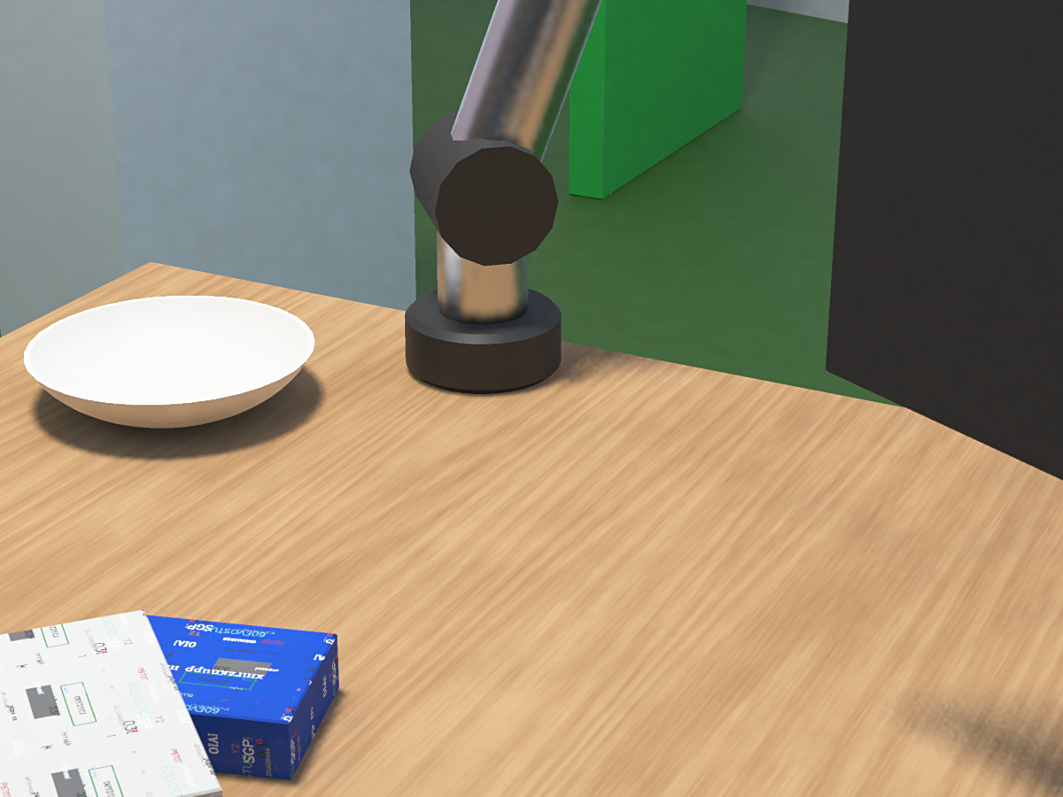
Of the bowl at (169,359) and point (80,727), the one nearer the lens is point (80,727).
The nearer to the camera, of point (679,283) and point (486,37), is point (486,37).
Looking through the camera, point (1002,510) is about 1019mm away.
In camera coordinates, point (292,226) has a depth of 2362mm.
